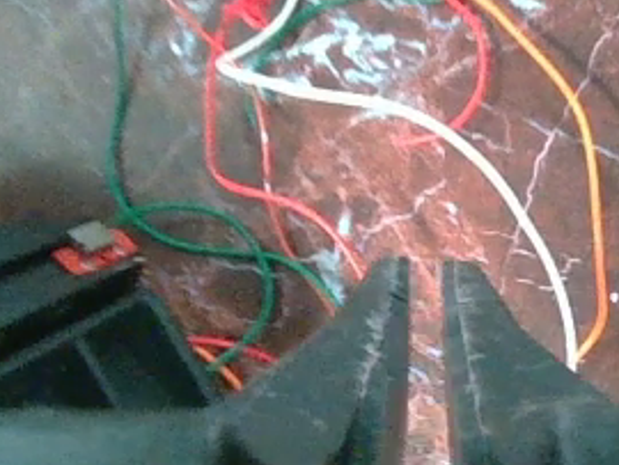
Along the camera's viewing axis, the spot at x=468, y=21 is 25 cm out.
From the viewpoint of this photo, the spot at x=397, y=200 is 25 cm away.
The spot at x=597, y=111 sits 23 cm from the camera.
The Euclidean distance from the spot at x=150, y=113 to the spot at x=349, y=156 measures 7 cm.
